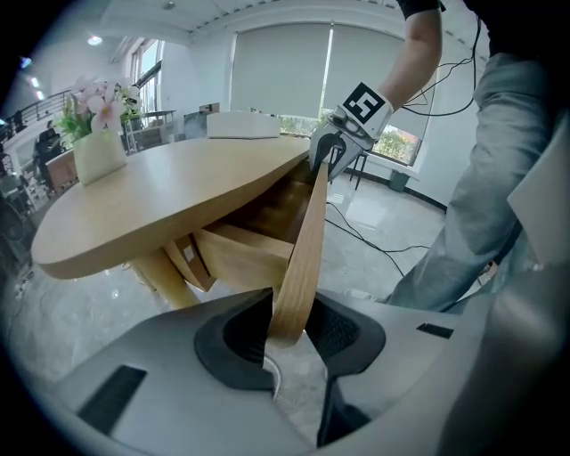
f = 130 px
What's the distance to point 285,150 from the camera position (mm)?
221mm
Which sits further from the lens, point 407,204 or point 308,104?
Point 308,104
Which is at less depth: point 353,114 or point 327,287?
Point 353,114
